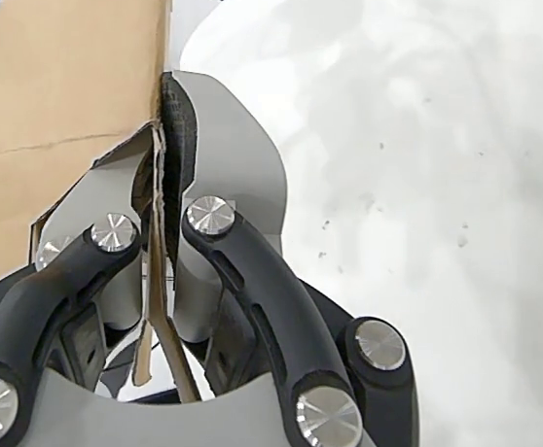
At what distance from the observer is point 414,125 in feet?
1.051

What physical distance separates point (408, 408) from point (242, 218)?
40 millimetres

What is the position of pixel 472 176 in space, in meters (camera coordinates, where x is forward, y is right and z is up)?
(0.285, 0.108, 0.025)

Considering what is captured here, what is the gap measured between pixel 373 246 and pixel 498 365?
0.301 ft

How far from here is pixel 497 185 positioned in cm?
27.5

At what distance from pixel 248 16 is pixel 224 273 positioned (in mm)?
490

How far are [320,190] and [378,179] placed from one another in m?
0.049

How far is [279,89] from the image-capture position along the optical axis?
0.434 m

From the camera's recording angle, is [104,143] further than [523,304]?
No

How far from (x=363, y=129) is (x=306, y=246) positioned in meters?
0.093

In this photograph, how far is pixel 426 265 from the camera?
0.962 feet

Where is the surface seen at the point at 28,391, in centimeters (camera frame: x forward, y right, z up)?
(6.5, -3.3, -2.3)

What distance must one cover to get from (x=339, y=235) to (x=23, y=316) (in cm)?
28.2

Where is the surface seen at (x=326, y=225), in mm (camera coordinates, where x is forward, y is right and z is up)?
(352, 33, -3)

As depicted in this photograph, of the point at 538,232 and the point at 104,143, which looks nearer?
the point at 104,143

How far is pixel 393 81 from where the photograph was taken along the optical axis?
0.341 metres

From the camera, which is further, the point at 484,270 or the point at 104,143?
the point at 484,270

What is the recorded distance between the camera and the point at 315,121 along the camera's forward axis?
15.24 inches

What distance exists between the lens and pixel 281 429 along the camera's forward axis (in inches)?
2.84

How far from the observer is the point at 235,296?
8.4 cm

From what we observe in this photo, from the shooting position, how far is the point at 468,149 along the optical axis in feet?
0.954
